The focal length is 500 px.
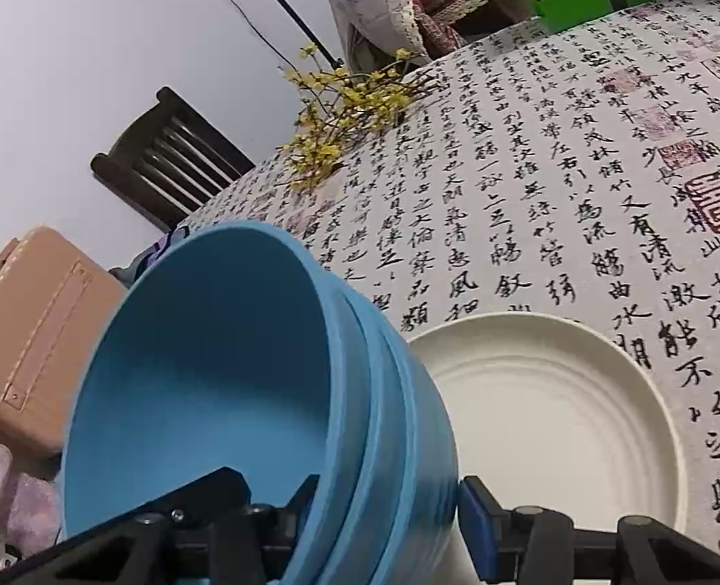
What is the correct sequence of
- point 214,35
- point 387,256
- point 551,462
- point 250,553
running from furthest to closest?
1. point 214,35
2. point 387,256
3. point 551,462
4. point 250,553

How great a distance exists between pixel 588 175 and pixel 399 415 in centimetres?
30.3

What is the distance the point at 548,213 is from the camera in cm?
34.1

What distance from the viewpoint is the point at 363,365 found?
0.370 ft

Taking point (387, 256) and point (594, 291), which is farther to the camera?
point (387, 256)

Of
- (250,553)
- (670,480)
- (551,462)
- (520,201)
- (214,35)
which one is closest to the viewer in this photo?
(250,553)

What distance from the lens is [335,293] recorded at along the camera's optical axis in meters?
0.120

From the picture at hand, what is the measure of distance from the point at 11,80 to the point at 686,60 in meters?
1.227

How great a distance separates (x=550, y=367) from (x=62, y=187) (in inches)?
40.79

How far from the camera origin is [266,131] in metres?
1.676

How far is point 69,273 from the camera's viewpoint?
27.06 inches

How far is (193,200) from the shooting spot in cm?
119.2

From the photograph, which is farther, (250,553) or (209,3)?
(209,3)

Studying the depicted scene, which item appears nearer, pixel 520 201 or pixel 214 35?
pixel 520 201

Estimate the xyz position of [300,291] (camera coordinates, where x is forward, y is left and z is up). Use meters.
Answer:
(0.165, 0.020, 0.001)

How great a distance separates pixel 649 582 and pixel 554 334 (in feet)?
0.607

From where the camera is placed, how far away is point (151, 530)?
80 millimetres

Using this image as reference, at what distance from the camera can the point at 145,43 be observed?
1.288 metres

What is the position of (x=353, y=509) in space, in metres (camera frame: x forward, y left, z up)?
(0.096, 0.002, -0.044)

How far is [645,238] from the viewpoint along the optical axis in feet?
0.898

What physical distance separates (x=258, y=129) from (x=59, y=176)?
0.835m

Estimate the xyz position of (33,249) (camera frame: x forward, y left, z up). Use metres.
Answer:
(0.644, 0.496, 0.084)

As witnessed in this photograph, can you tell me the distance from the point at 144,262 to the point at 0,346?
0.319m
